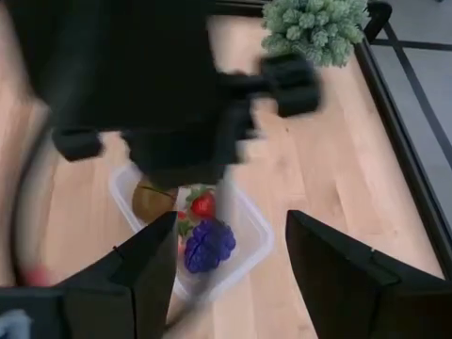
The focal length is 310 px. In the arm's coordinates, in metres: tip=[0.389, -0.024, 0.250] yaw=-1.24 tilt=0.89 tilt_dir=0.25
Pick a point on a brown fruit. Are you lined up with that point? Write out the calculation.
Brown fruit: pixel (153, 201)
Going straight down, the gripper lands at: (187, 306)
Gap right in the picture ≈ -0.043 m
Gap up in the picture ≈ 0.100 m
Picture right, in the arm's axes = (cos(yaw), sin(yaw)) = (cos(-1.24), sin(-1.24)) = (0.325, -0.946)
Picture up, in the arm's axes = (-sin(yaw), cos(yaw)) = (0.946, 0.325)
Move = gap right × picture right + gap up × picture up = -0.043 × (0.325, -0.946) + 0.100 × (0.946, 0.325) = (0.081, 0.073) m
New position = tip + move = (0.389, -0.024) + (0.081, 0.073) = (0.470, 0.049) m
Length of the move = √(0.081² + 0.073²) = 0.109 m
Lined up (within 0.02 m)? 0.109 ≥ 0.02, so no
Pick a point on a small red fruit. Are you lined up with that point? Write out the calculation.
Small red fruit: pixel (203, 203)
Going straight down, the gripper lands at: (187, 306)
Gap right in the picture ≈ 0.014 m
Gap up in the picture ≈ 0.108 m
Picture right, in the arm's axes = (cos(yaw), sin(yaw)) = (cos(-1.24), sin(-1.24)) = (0.325, -0.946)
Picture up, in the arm's axes = (-sin(yaw), cos(yaw)) = (0.946, 0.325)
Move = gap right × picture right + gap up × picture up = 0.014 × (0.325, -0.946) + 0.108 × (0.946, 0.325) = (0.107, 0.022) m
New position = tip + move = (0.389, -0.024) + (0.107, 0.022) = (0.496, -0.002) m
Length of the move = √(0.107² + 0.022²) = 0.109 m
Lined up (within 0.02 m)? 0.109 ≥ 0.02, so no
